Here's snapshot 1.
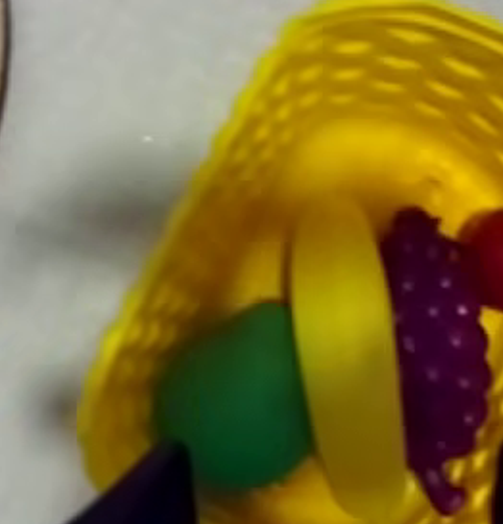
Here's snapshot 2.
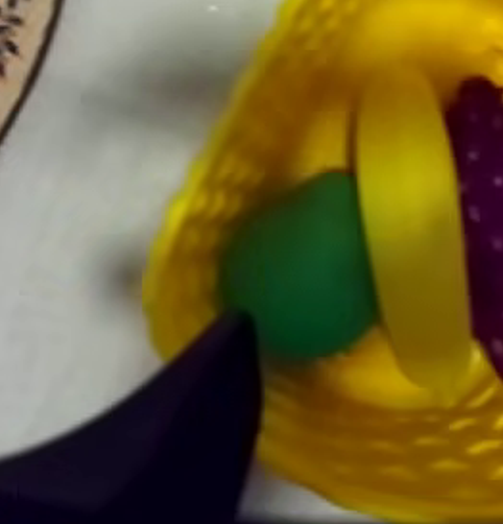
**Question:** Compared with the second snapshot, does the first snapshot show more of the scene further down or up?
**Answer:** up

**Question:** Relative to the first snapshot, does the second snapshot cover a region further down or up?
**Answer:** down

